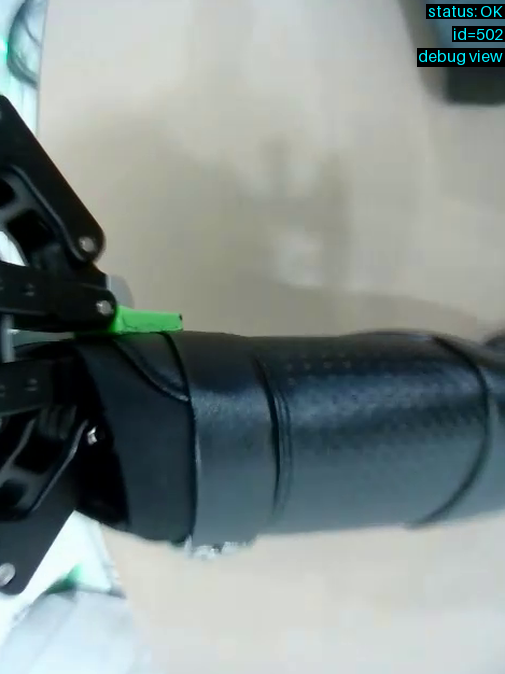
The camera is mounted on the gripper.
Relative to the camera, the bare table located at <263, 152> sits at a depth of 225 mm.
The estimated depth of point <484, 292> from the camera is 218 mm.
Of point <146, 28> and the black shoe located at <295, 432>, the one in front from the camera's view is the black shoe located at <295, 432>.
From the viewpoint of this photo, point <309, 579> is 283 mm away.
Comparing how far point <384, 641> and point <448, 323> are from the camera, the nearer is point <448, 323>.
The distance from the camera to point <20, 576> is 65 mm.
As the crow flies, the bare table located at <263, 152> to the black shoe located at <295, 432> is 186 mm.
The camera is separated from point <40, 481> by 79 mm.
